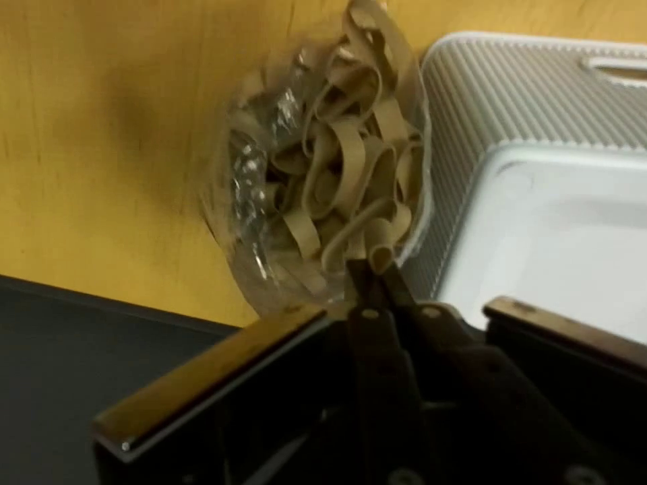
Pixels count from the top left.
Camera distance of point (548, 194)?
Approximately 9.9in.
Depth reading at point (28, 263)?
Approximately 20.7in.
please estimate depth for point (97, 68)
Approximately 15.2in.
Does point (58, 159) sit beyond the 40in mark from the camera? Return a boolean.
False
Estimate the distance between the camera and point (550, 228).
Approximately 10.5in.
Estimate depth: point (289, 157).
Approximately 10.7in.
